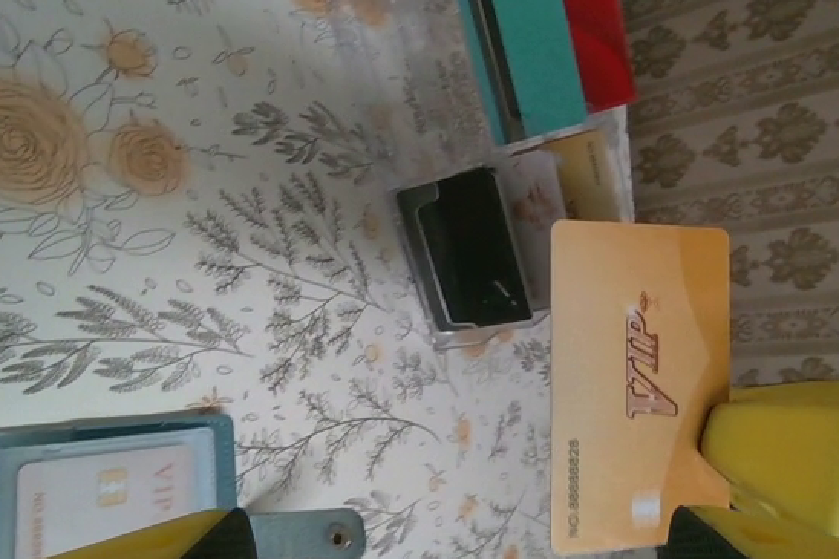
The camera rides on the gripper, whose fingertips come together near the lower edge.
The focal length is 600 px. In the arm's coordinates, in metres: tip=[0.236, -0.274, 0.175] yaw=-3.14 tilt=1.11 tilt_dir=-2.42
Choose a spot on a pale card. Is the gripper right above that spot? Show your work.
Pale card: at (101, 501)
Going straight down, the gripper lands at: (47, 487)
Offset right in the picture ≈ 0.016 m
Offset up in the picture ≈ -0.005 m
Picture right, in the arm's axes = (cos(yaw), sin(yaw)) = (cos(-3.14), sin(-3.14)) = (-1.000, -0.002)
Picture up, in the arm's axes = (-sin(yaw), cos(yaw)) = (0.002, -1.000)
Move = offset right × picture right + offset up × picture up = 0.016 × (-1.000, -0.002) + (-0.005) × (0.002, -1.000) = (-0.016, 0.005) m
Goal = tip + move = (0.236, -0.274) + (-0.016, 0.005) = (0.220, -0.269) m
Distance to move = √((-0.016)² + 0.005²) = 0.017 m
Lined up (within 0.02 m)? 0.017 < 0.02, so yes
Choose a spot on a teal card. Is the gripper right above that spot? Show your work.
Teal card: at (545, 40)
Going straight down, the gripper lands at: (47, 487)
Offset right in the picture ≈ 0.187 m
Offset up in the picture ≈ 0.221 m
Picture right, in the arm's axes = (cos(yaw), sin(yaw)) = (cos(-3.14), sin(-3.14)) = (-1.000, -0.002)
Picture up, in the arm's axes = (-sin(yaw), cos(yaw)) = (0.002, -1.000)
Move = offset right × picture right + offset up × picture up = 0.187 × (-1.000, -0.002) + 0.221 × (0.002, -1.000) = (-0.187, -0.221) m
Goal = tip + move = (0.236, -0.274) + (-0.187, -0.221) = (0.049, -0.495) m
Distance to move = √((-0.187)² + (-0.221)²) = 0.289 m
Lined up (within 0.02 m)? 0.289 ≥ 0.02, so no
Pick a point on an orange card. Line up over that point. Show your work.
Orange card: at (637, 385)
Going straight down, the gripper lands at: (47, 487)
Offset right in the picture ≈ 0.076 m
Offset up in the picture ≈ 0.027 m
Picture right, in the arm's axes = (cos(yaw), sin(yaw)) = (cos(-3.14), sin(-3.14)) = (-1.000, -0.002)
Picture up, in the arm's axes = (-sin(yaw), cos(yaw)) = (0.002, -1.000)
Move = offset right × picture right + offset up × picture up = 0.076 × (-1.000, -0.002) + 0.027 × (0.002, -1.000) = (-0.076, -0.027) m
Goal = tip + move = (0.236, -0.274) + (-0.076, -0.027) = (0.160, -0.301) m
Distance to move = √((-0.076)² + (-0.027)²) = 0.081 m
Already lined up (within 0.02 m)? 0.081 ≥ 0.02, so no
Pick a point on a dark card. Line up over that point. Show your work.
Dark card: at (469, 247)
Going straight down, the gripper lands at: (47, 487)
Offset right in the picture ≈ 0.188 m
Offset up in the picture ≈ 0.114 m
Picture right, in the arm's axes = (cos(yaw), sin(yaw)) = (cos(-3.14), sin(-3.14)) = (-1.000, -0.002)
Picture up, in the arm's axes = (-sin(yaw), cos(yaw)) = (0.002, -1.000)
Move = offset right × picture right + offset up × picture up = 0.188 × (-1.000, -0.002) + 0.114 × (0.002, -1.000) = (-0.188, -0.114) m
Goal = tip + move = (0.236, -0.274) + (-0.188, -0.114) = (0.048, -0.388) m
Distance to move = √((-0.188)² + (-0.114)²) = 0.220 m
Already lined up (within 0.02 m)? 0.220 ≥ 0.02, so no
